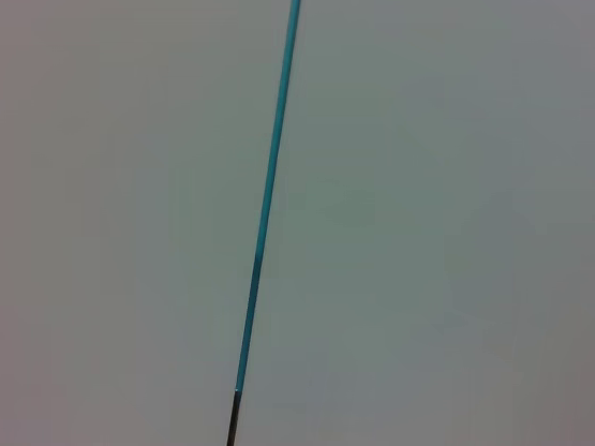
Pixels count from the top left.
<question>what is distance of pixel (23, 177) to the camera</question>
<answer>14 inches</answer>
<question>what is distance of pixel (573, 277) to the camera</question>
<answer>14 inches</answer>
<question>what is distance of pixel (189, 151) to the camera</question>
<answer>14 inches</answer>
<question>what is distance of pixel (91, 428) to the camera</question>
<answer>15 inches</answer>
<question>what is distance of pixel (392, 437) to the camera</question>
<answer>14 inches</answer>
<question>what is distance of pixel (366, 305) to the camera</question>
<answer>14 inches</answer>
